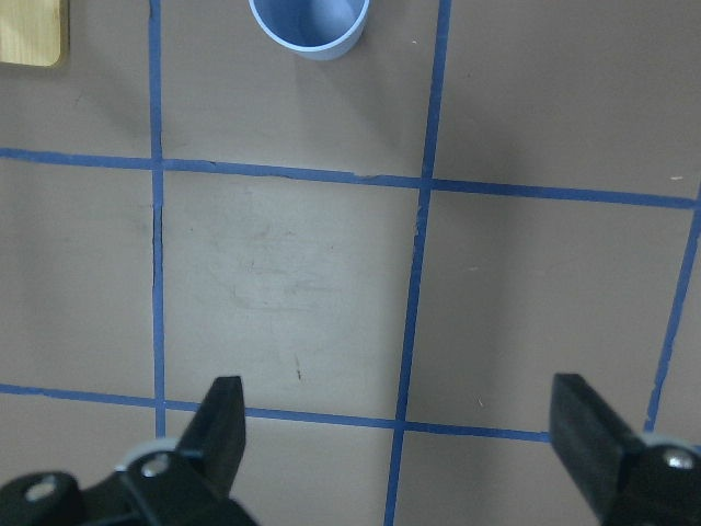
What's the z-distance of the surface at 10,199 from the camera, in cm?

46.8

Distance from the surface at 560,444 to the surface at 10,199, in cm?

51.0

the depth at the surface at 159,487, in cm?

9.3

Distance, the surface at 159,487 to the surface at 622,484, in cm?

9.1

what is distance of the surface at 572,246 to the camera
Measure in cm.

45.7

Which of the surface at 341,286 or the surface at 560,444 is the shorter distance from the camera?

surface at 560,444

